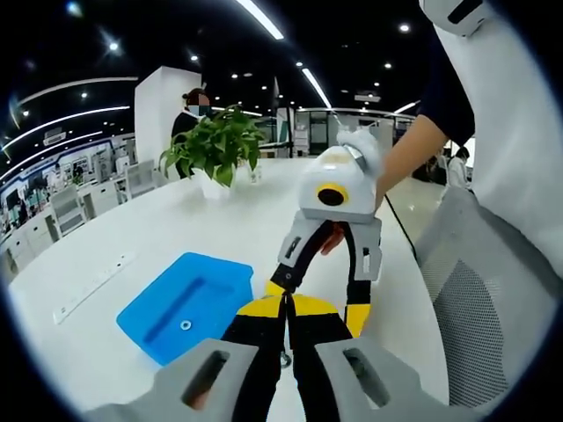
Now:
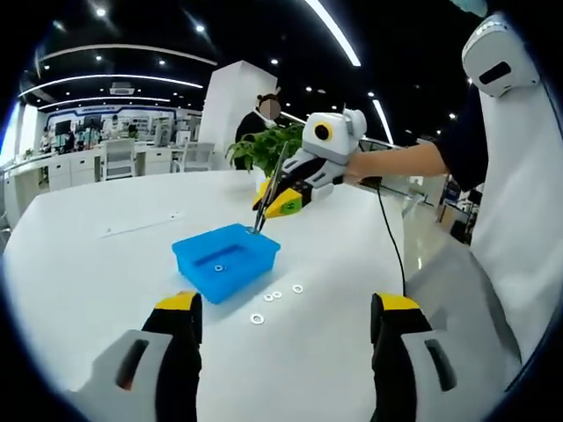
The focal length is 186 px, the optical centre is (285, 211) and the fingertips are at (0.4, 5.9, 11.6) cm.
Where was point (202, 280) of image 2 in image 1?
[168, 353]
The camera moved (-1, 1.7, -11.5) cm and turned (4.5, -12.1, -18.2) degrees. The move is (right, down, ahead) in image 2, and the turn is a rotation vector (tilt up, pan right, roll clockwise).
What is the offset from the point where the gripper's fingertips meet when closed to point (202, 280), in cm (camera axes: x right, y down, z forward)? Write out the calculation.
In image 1: (168, 353)
Lens distortion: too large to triangulate
Depth by eye ≈ 22.6 cm
Right of the camera ≈ -11.4 cm
Down from the camera ≈ 9.4 cm
From the fingertips = (right, down, depth) - fingertips = (-11.4, 9.4, 22.6) - (0.4, 5.9, 11.6) = (-11.8, 3.5, 11.0) cm
Between the fingers? no
